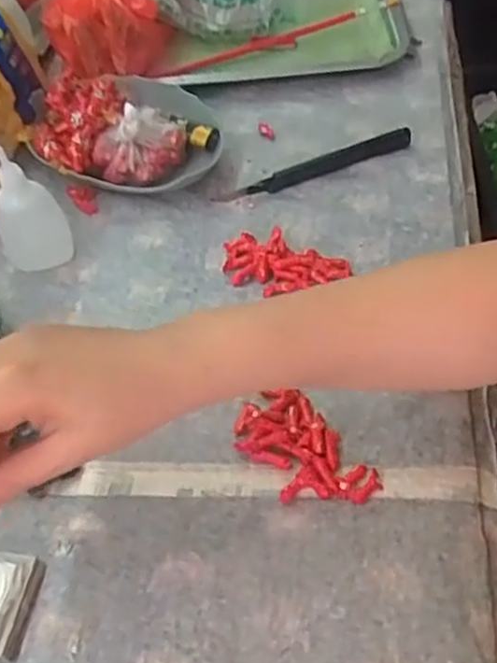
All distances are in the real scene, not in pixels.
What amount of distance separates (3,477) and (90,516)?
0.101 m

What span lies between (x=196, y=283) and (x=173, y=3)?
0.295 m

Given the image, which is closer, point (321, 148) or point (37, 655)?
point (37, 655)

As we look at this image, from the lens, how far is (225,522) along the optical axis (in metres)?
0.402

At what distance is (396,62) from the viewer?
632 mm

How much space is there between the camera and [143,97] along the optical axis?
2.032ft

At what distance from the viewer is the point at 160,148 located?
56.6 centimetres

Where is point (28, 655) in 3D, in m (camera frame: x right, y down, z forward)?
(-0.106, 0.158, 0.368)

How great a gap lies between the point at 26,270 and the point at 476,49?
0.873 metres

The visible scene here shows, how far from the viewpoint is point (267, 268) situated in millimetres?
502

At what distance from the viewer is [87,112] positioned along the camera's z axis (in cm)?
56.7

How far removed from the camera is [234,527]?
39.9cm

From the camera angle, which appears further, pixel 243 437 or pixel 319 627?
pixel 243 437

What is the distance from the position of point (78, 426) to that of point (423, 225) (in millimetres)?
306

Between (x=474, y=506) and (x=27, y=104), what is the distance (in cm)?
45.2

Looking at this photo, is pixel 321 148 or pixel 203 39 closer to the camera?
pixel 321 148

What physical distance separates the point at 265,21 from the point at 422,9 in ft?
0.495

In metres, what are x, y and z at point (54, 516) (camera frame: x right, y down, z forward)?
(-0.106, 0.102, 0.416)

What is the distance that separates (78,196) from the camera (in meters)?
0.575

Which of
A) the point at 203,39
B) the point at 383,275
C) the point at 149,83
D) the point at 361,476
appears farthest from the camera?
the point at 203,39

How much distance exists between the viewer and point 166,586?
0.381 m

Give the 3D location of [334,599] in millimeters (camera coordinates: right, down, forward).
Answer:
(43, 134, 367)

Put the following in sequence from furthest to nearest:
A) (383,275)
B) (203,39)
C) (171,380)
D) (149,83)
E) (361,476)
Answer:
(203,39) > (149,83) > (361,476) > (383,275) > (171,380)
